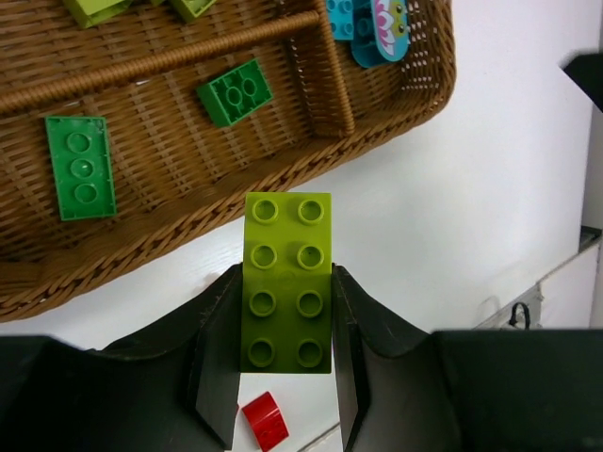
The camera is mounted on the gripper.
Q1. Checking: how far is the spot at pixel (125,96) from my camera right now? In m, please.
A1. Depth: 0.249m.

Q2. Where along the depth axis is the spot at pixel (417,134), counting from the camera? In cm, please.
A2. About 40.4cm from the camera.

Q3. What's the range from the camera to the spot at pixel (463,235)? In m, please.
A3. Estimated at 0.490m.

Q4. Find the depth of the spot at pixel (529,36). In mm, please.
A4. Roughly 469mm from the viewpoint.

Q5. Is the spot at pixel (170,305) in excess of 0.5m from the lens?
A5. Nope

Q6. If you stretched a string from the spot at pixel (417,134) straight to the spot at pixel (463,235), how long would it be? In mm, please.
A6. Around 167mm.

